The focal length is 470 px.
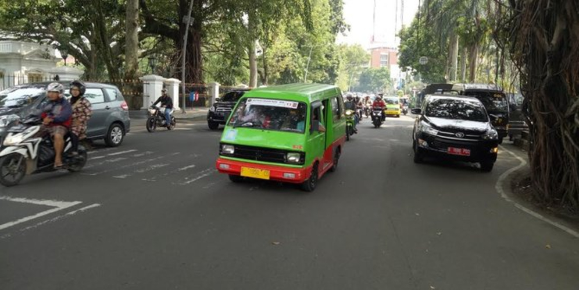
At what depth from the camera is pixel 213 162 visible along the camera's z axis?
10445mm

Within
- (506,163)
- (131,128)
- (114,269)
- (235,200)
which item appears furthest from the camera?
(131,128)

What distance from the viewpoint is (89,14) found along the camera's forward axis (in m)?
24.4

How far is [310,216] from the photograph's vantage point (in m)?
6.40

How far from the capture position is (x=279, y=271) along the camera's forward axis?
439 centimetres

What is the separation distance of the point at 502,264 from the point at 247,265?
2659 millimetres

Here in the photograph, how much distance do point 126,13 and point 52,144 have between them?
17581 millimetres

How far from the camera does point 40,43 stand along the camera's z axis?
1297 inches

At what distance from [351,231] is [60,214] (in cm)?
369

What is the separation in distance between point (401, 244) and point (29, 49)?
1588 inches

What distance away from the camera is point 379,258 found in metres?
4.88

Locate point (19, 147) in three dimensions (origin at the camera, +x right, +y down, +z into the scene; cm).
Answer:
(-423, 4, 736)

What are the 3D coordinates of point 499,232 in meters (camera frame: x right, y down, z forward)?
(2.73, 1.14, 6.12)

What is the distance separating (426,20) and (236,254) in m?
13.0

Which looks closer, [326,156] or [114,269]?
[114,269]

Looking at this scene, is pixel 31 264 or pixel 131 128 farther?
pixel 131 128

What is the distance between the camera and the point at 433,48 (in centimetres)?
5012

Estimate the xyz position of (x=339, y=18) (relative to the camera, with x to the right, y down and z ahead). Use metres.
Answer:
(7.20, -18.32, 68.06)

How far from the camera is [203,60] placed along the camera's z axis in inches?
1406

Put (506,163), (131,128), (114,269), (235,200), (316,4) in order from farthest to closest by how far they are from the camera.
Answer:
(316,4), (131,128), (506,163), (235,200), (114,269)

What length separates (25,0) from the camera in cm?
2738

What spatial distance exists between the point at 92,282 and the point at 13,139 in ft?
14.8

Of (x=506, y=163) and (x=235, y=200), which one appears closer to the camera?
(x=235, y=200)
